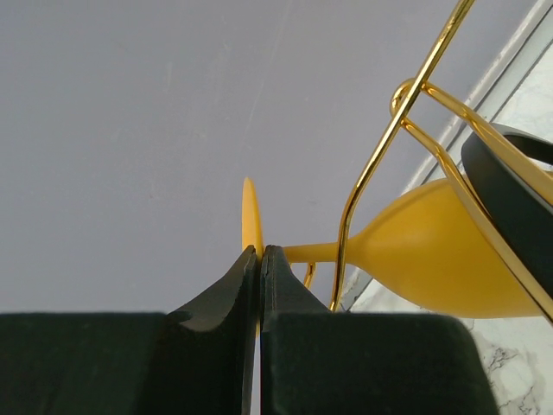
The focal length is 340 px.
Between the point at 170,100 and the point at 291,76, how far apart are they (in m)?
0.11

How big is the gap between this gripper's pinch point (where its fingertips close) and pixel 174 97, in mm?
190

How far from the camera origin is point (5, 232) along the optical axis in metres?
0.30

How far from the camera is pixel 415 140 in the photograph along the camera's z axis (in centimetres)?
40.0

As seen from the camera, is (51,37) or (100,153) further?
(100,153)

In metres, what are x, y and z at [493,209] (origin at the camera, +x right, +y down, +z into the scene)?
(0.051, -0.001, 0.080)

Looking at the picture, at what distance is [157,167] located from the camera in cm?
31.6

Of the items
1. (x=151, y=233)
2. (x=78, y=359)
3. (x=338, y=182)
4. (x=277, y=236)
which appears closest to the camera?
(x=78, y=359)

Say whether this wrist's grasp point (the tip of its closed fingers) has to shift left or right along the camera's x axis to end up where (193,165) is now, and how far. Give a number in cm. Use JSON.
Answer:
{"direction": "left", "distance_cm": 7.6}

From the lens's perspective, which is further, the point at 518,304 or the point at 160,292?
the point at 160,292

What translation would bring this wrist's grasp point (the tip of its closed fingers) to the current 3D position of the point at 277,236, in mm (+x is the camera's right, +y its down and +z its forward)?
(5, 13, 286)

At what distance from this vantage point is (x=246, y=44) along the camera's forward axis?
271 mm

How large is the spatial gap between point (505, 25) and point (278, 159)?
262 mm

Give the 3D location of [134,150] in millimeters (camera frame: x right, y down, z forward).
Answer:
(-129, -54, 298)

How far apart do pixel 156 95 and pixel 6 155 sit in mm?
126

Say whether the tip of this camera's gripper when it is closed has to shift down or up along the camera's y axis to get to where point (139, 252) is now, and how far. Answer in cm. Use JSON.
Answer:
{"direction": "down", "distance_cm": 2.6}

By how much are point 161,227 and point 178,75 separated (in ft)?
0.53

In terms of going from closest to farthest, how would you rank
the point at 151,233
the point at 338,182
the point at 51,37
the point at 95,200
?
the point at 51,37
the point at 95,200
the point at 151,233
the point at 338,182

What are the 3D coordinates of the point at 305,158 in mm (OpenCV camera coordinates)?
(28, -58, 367)

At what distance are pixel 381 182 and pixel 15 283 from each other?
1.381ft

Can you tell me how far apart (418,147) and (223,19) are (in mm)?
272

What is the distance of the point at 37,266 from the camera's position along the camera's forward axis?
13.23 inches

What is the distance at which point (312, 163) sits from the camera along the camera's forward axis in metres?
0.38

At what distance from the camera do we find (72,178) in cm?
29.4

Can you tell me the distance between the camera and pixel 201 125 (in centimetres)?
30.4

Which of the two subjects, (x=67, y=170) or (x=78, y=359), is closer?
(x=78, y=359)

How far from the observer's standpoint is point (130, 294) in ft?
1.33
